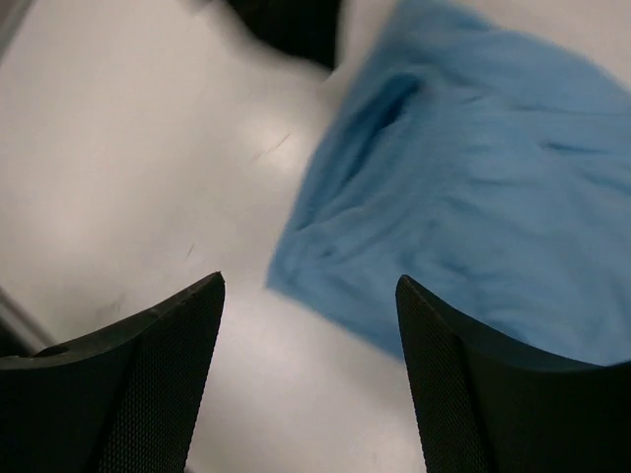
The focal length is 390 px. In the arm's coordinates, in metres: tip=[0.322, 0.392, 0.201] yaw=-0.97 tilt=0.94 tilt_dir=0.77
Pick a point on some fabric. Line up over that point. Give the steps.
Fabric: pixel (469, 171)
Where the gripper would land: (367, 267)
Gap right in the image ≈ 0.080 m
Gap up in the image ≈ 0.074 m
Image right, in the arm's axes = (cos(yaw), sin(yaw)) = (cos(-0.97), sin(-0.97)) = (0.565, -0.825)
Image up, in the arm's axes = (-sin(yaw), cos(yaw)) = (0.825, 0.565)
Move = gap right × image right + gap up × image up = 0.080 × (0.565, -0.825) + 0.074 × (0.825, 0.565) = (0.106, -0.024) m
New position = tip + move = (0.322, 0.392) + (0.106, -0.024) = (0.428, 0.368) m
Distance to move = √(0.106² + (-0.024)²) = 0.109 m
Lined up before the move (within 0.02 m)? 0.109 ≥ 0.02, so no
